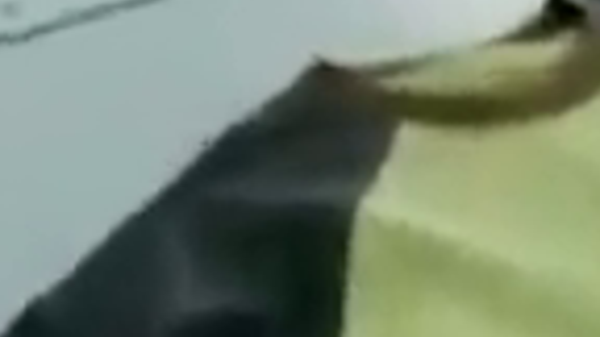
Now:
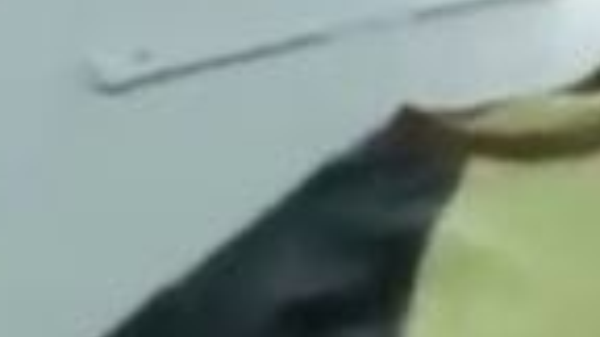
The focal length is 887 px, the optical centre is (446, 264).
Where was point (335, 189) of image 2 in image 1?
[244, 158]
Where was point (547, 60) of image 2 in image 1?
[467, 4]
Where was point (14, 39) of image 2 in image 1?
out of view
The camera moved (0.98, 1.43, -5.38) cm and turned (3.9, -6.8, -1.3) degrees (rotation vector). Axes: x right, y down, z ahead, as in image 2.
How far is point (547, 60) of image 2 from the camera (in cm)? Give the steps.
Match in image 1: (467, 4)
Lens distortion: too large to triangulate
Depth by eye ≈ 45.3 cm
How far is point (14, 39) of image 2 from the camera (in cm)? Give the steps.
Match in image 1: out of view, so can't triangulate
Depth by eye ≈ 50.5 cm
